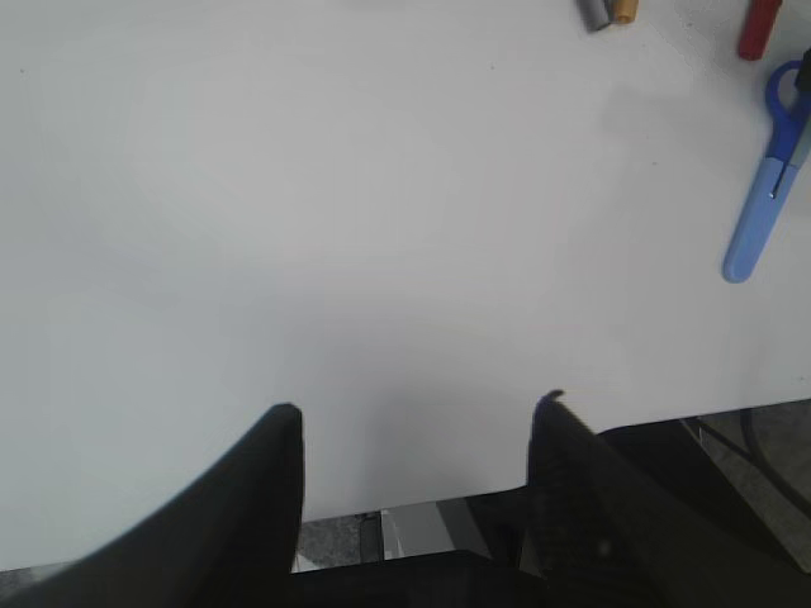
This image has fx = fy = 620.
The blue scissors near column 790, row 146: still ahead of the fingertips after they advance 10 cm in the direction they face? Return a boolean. True
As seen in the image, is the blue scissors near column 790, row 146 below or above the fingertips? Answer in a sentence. The blue scissors near column 790, row 146 appears above the fingertips in the image.
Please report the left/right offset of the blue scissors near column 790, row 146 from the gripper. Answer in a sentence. In the left-right direction, the blue scissors near column 790, row 146 is displaced from the claw by 20.4 cm right.
